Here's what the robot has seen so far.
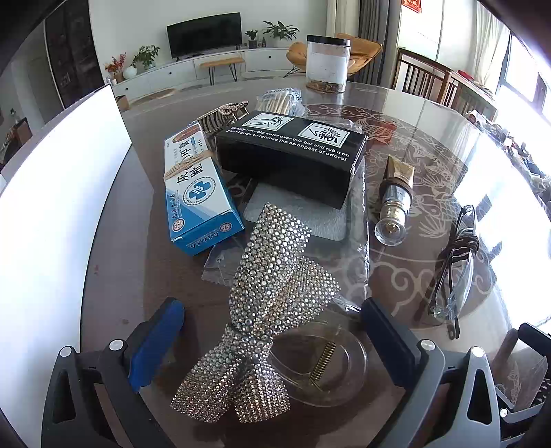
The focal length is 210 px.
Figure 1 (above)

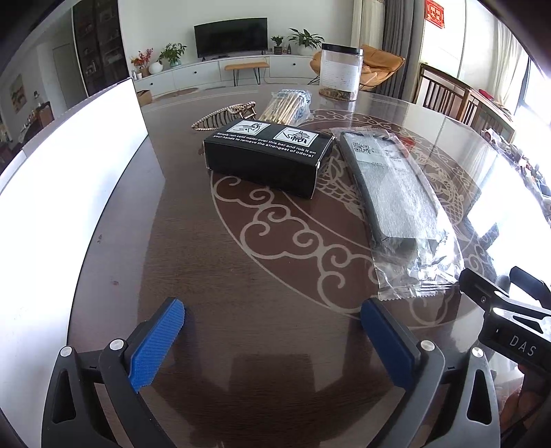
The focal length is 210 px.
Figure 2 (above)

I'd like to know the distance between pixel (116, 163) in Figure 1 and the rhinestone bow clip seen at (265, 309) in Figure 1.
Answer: 24.5 cm.
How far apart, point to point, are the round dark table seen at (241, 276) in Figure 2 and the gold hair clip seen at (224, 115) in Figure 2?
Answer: 20.9 cm.
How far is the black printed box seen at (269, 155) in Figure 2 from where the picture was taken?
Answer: 14.4 cm.
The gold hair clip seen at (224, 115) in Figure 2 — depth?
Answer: 22.9 cm.
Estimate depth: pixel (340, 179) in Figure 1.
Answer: 11.6 cm.
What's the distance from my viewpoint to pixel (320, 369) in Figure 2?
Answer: 9.2 cm.
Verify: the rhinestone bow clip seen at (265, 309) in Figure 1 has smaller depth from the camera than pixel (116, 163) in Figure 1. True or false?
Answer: True.
